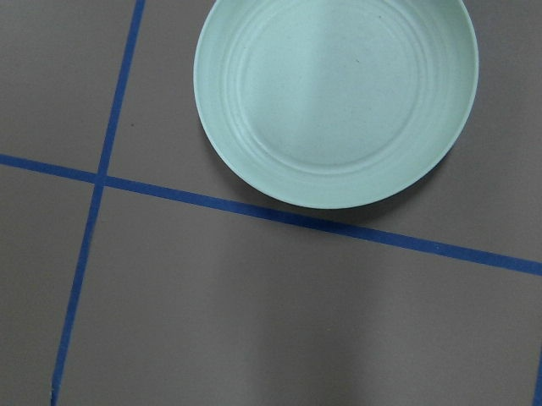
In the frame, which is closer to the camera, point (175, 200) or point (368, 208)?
point (368, 208)

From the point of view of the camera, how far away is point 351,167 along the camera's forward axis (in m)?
0.330

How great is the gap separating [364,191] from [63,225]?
0.287 meters

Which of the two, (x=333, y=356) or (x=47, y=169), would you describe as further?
(x=47, y=169)

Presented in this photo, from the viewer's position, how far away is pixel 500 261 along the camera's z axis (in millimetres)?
312

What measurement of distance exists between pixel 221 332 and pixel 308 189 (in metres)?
0.148

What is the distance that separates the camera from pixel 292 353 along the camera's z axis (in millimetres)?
334

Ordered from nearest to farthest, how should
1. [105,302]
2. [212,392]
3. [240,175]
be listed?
[240,175]
[212,392]
[105,302]

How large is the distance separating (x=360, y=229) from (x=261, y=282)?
3.84 inches

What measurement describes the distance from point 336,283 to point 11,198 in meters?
0.332

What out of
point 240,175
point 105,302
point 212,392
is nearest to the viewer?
point 240,175

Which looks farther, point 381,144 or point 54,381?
point 54,381

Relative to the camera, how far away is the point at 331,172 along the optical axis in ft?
1.089

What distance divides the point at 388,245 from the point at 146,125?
0.812 feet

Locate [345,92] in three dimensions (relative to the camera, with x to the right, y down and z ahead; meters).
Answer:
(0.064, -0.095, 0.338)

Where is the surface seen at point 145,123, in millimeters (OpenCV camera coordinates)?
(-120, -75, 373)

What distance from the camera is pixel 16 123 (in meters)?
0.400

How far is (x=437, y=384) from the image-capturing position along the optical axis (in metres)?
0.314

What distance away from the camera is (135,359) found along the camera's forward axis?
1.176 feet

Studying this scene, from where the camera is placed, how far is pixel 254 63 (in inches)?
13.89

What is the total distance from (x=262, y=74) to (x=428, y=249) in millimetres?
208

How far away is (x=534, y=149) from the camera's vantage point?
313 millimetres

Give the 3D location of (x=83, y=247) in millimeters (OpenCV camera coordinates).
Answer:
(-181, 44, 376)
